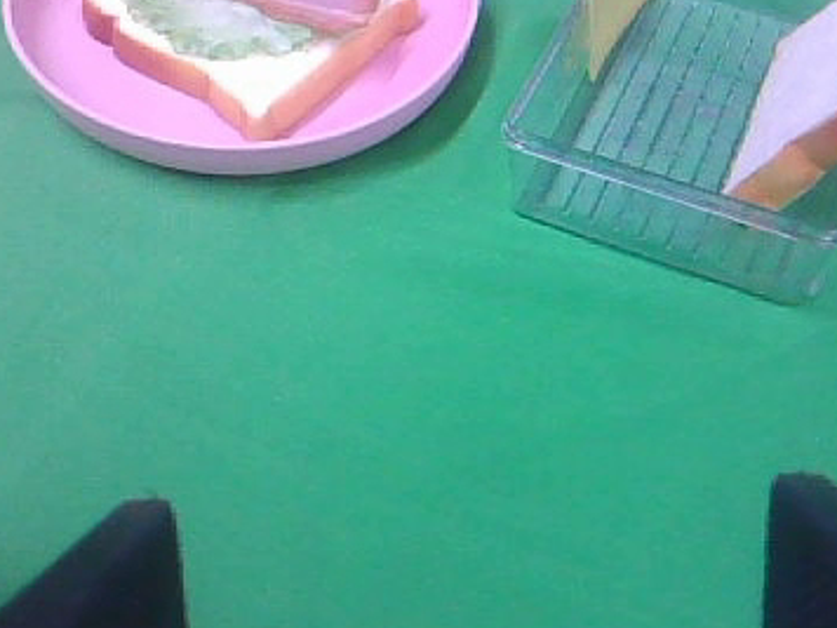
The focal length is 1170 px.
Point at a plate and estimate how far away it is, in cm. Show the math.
Position in the image: (121, 107)
Endpoints: (3, 11), (478, 11)
Size in pixels = 478 - 3 = 475 px
Real size ≈ 20.1 cm
Distance from the camera = focal length × real size / size in pixels = 1170 × 20.1 / 475 = 49.5 cm
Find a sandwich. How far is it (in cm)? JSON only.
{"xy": [248, 5], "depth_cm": 50.7}
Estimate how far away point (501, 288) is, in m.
0.451
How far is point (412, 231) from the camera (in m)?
0.467
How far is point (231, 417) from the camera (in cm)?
40.8
